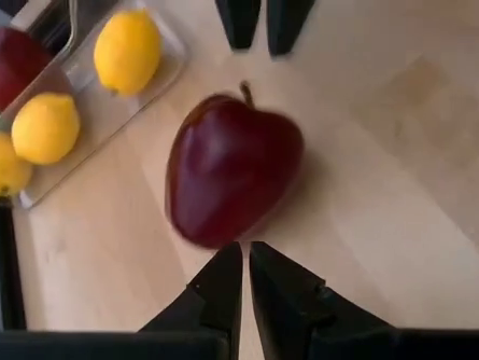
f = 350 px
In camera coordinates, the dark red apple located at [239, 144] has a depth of 164 millimetres.
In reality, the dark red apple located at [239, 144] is 63 millimetres wide.
